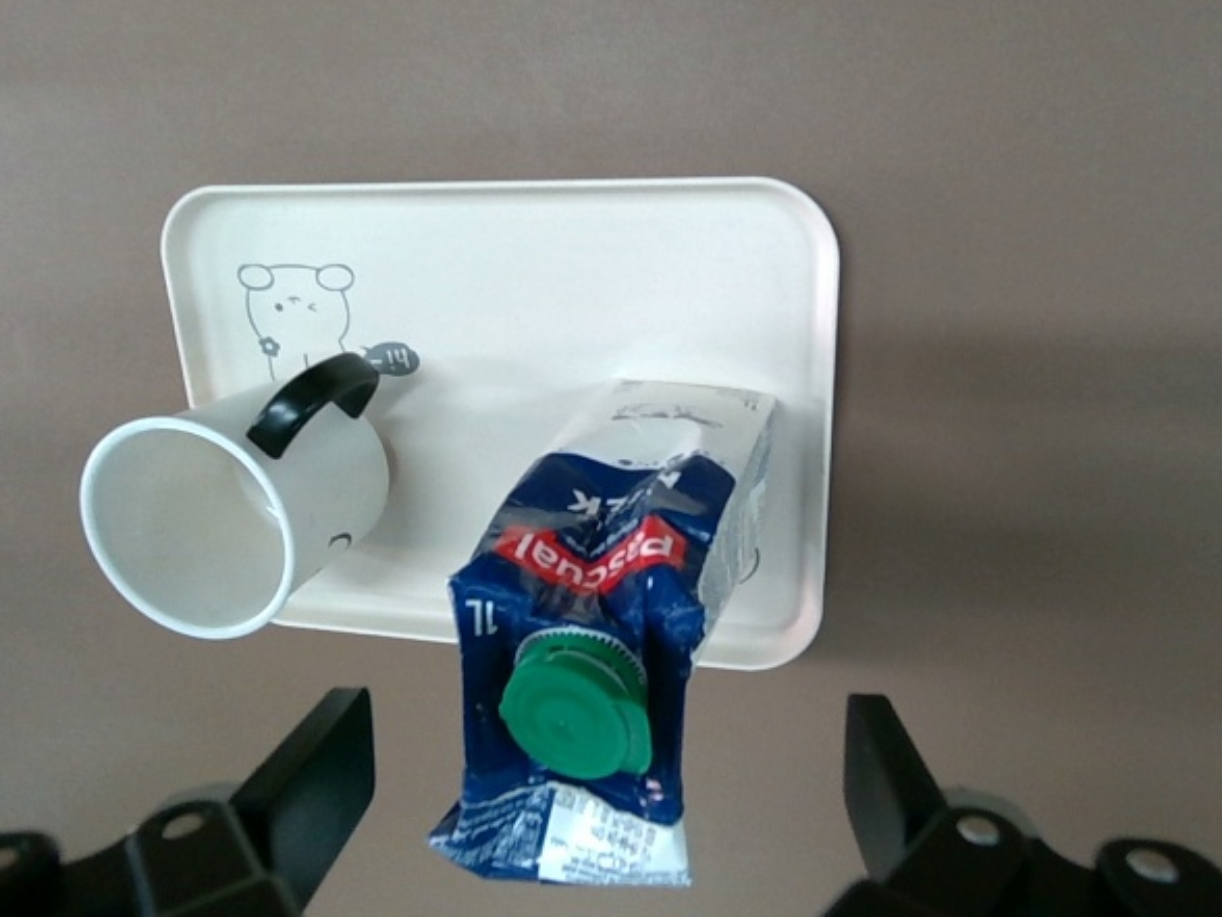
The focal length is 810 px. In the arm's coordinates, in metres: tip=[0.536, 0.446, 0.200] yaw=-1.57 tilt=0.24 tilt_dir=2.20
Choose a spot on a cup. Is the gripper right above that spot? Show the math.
Cup: at (215, 506)
Going straight down, the gripper lands at: (619, 707)
Offset right in the picture ~ -0.232 m
Offset up in the picture ~ -0.030 m, ignoring height (the point only appears above the landing spot because of the viewpoint)
Picture right, in the arm's axes = (cos(yaw), sin(yaw)) = (cos(-1.57), sin(-1.57)) = (0.001, -1.000)
Picture up, in the arm's axes = (-sin(yaw), cos(yaw)) = (1.000, 0.001)
Move = offset right * picture right + offset up * picture up = -0.232 * (0.001, -1.000) + (-0.030) * (1.000, 0.001) = (-0.030, 0.232) m
Target = tip + move = (0.536, 0.446) + (-0.030, 0.232) = (0.506, 0.678) m
Length of the move = sqrt((-0.030)**2 + 0.232**2) = 0.234 m
Lined up (within 0.02 m)? 0.234 >= 0.02, so no
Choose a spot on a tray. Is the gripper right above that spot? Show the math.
Tray: at (501, 298)
Going straight down, the gripper lands at: (619, 707)
Offset right in the picture ~ -0.100 m
Offset up in the picture ~ 0.062 m
Picture right, in the arm's axes = (cos(yaw), sin(yaw)) = (cos(-1.57), sin(-1.57)) = (0.001, -1.000)
Picture up, in the arm's axes = (-sin(yaw), cos(yaw)) = (1.000, 0.001)
Move = offset right * picture right + offset up * picture up = -0.100 * (0.001, -1.000) + 0.062 * (1.000, 0.001) = (0.062, 0.100) m
Target = tip + move = (0.536, 0.446) + (0.062, 0.100) = (0.598, 0.546) m
Length of the move = sqrt(0.062**2 + 0.100**2) = 0.118 m
Lined up (within 0.02 m)? 0.118 >= 0.02, so no
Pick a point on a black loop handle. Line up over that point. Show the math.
Black loop handle: at (343, 381)
Going straight down, the gripper lands at: (619, 707)
Offset right in the picture ~ -0.151 m
Offset up in the picture ~ 0.033 m
Picture right, in the arm's axes = (cos(yaw), sin(yaw)) = (cos(-1.57), sin(-1.57)) = (0.001, -1.000)
Picture up, in the arm's axes = (-sin(yaw), cos(yaw)) = (1.000, 0.001)
Move = offset right * picture right + offset up * picture up = -0.151 * (0.001, -1.000) + 0.033 * (1.000, 0.001) = (0.033, 0.151) m
Target = tip + move = (0.536, 0.446) + (0.033, 0.151) = (0.569, 0.597) m
Length of the move = sqrt(0.033**2 + 0.151**2) = 0.155 m
Lined up before moving (within 0.02 m)? 0.155 >= 0.02, so no
